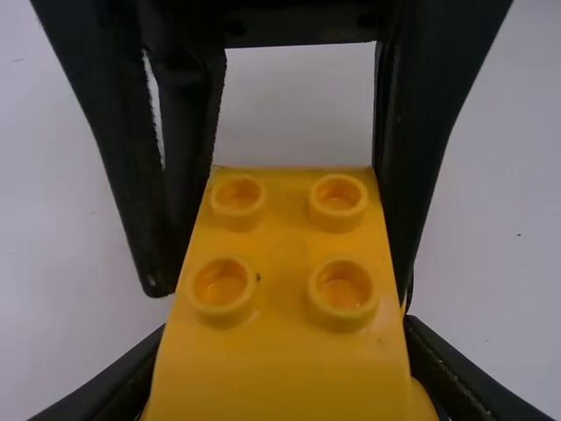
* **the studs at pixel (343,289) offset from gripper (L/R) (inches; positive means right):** 0.4
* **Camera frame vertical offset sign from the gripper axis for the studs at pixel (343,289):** up
